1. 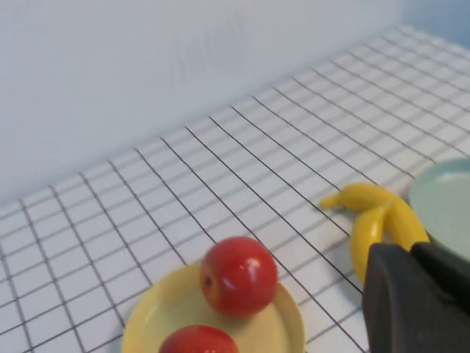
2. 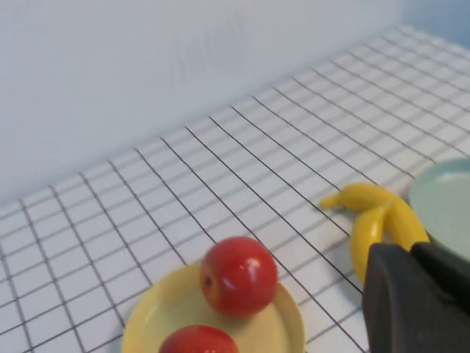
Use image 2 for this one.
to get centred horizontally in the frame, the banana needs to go left.
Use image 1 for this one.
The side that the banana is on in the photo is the right.
